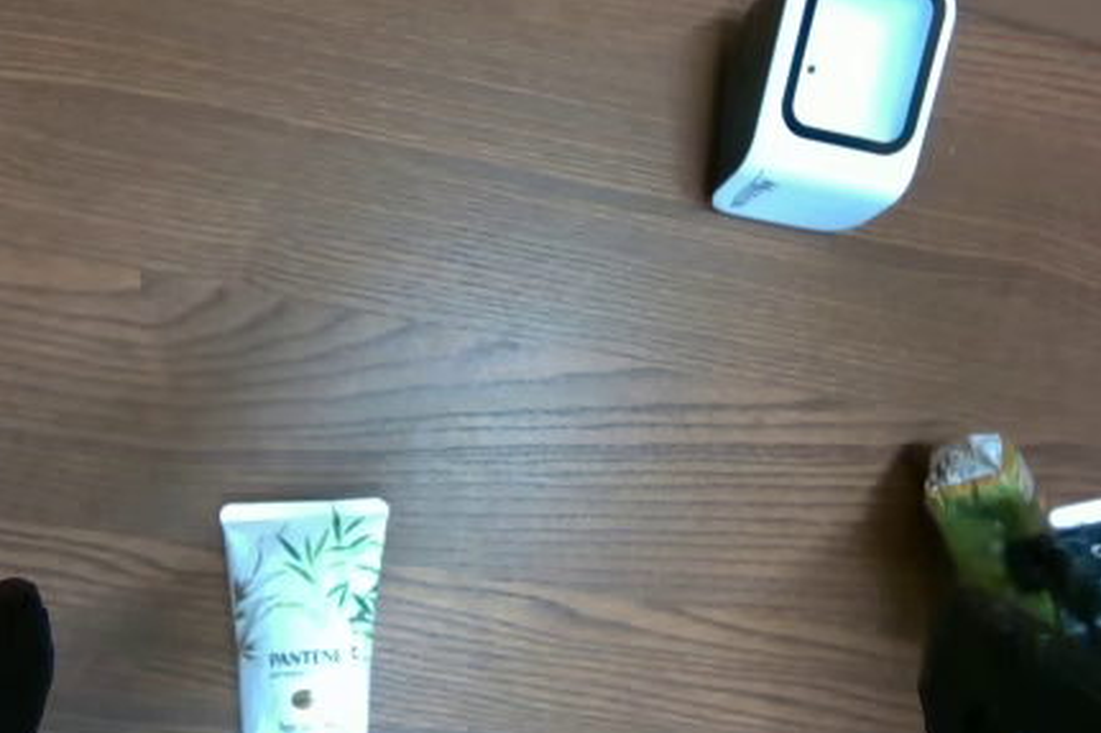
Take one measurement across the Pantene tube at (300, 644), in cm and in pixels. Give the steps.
Actual size: about 5.9 cm
Edges: (238, 644), (371, 644)
Size in the image = 371 - 238 = 133 px
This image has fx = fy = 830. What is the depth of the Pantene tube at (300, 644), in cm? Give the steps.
Distance = focal length * actual size / size in the image = 830 * 5.9 / 133 = 36.8 cm
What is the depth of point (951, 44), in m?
0.51
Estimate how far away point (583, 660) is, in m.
0.41
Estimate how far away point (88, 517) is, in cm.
37.7
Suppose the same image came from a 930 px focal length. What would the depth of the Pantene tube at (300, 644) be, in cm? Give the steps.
Distance = focal length * actual size / size in the image = 930 * 5.9 / 133 = 41.3 cm
